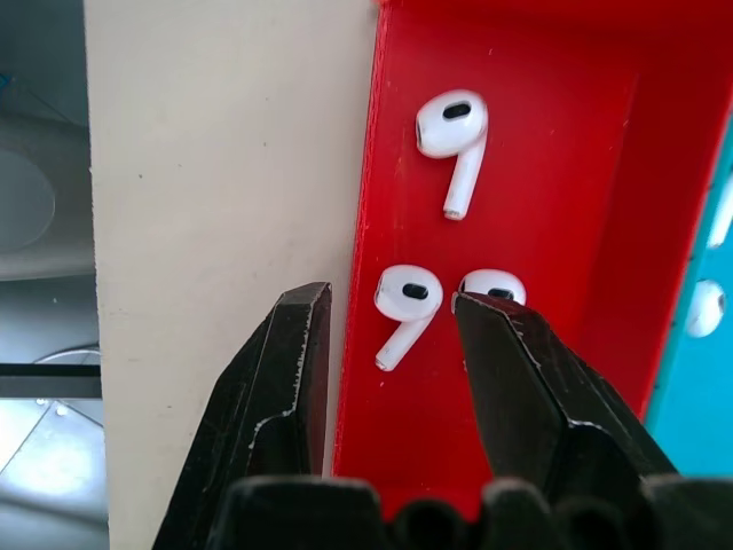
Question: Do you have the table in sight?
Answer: yes

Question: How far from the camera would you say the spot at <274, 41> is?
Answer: 11.1 centimeters

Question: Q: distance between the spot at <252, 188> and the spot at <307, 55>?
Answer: 3.6 centimeters

